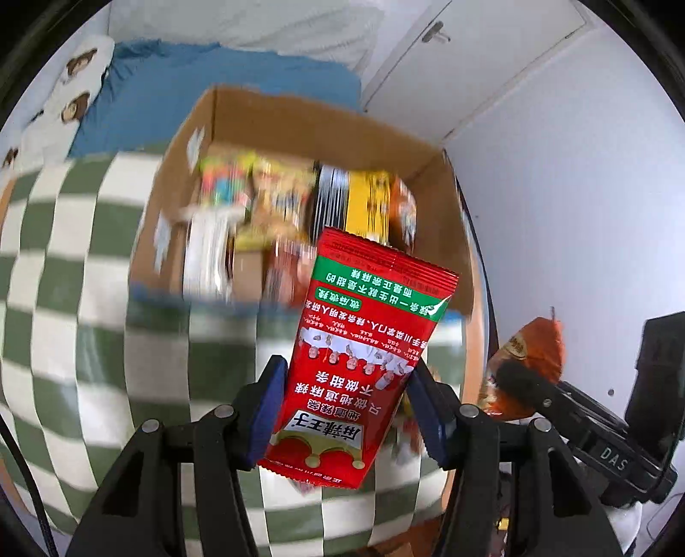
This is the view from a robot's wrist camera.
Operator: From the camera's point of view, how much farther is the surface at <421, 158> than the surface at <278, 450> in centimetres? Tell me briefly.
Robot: Just about 22cm.
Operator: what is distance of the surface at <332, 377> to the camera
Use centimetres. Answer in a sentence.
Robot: The depth is 10cm.
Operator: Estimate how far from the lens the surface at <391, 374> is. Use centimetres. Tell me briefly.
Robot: Depth: 10cm.
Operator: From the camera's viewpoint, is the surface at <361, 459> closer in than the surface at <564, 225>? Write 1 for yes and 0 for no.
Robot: 1
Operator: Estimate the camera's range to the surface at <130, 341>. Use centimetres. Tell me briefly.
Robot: 21cm.
